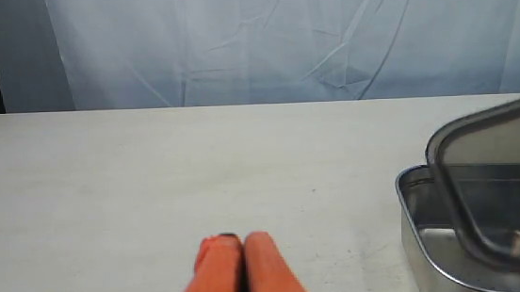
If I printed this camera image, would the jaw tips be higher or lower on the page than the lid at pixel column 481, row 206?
lower
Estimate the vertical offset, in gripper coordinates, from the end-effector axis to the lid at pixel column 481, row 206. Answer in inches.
down by 4.6 in
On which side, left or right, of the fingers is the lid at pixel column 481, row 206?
right
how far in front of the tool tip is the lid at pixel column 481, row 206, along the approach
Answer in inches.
10.0 in
